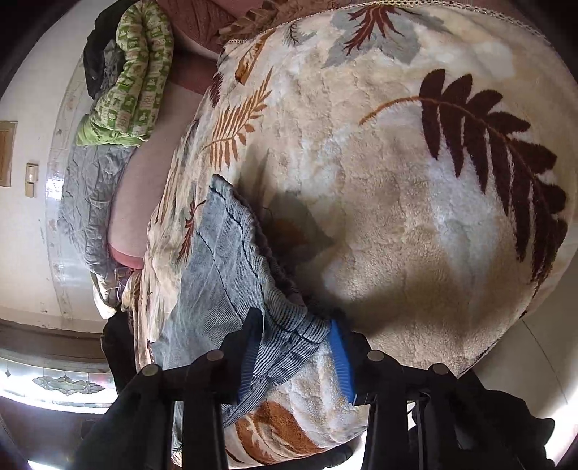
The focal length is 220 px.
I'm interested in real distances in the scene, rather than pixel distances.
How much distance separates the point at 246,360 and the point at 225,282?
0.103 meters

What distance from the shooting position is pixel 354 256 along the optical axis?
0.110 metres

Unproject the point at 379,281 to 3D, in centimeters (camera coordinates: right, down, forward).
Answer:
(4.1, 1.3, 10.1)

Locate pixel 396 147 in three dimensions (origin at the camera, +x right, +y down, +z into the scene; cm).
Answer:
(5.3, -5.5, 9.5)

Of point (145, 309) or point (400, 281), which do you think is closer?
point (400, 281)

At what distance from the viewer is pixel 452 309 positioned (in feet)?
0.253

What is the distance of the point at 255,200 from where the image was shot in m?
0.178

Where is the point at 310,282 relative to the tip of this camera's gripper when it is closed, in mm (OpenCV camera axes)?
(9, -21, -3)

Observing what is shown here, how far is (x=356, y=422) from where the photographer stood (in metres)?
0.106

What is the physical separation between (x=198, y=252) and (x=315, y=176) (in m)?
0.152

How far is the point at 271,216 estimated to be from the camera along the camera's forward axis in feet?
0.517

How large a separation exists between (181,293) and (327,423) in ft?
0.722

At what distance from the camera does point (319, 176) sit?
12.9 centimetres

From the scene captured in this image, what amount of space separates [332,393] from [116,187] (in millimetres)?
804

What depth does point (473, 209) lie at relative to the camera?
0.232ft

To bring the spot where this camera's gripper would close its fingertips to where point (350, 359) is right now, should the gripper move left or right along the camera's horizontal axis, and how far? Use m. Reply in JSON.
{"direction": "right", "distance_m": 0.021}

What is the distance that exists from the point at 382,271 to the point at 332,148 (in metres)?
0.079

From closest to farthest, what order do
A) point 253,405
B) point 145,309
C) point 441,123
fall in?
1. point 441,123
2. point 253,405
3. point 145,309

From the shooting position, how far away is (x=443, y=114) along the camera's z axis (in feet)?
0.250

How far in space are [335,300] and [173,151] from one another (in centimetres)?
66.4

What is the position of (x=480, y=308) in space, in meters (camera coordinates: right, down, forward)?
(0.081, 0.023, 0.068)

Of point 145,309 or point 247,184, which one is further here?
point 145,309

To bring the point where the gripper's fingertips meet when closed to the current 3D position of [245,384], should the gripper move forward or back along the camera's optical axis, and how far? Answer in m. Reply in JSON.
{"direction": "back", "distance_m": 0.057}

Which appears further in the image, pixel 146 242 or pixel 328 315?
pixel 146 242

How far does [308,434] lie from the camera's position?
0.126 meters

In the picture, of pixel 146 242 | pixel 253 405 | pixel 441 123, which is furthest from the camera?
pixel 146 242

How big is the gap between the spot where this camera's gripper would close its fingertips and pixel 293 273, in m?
0.026
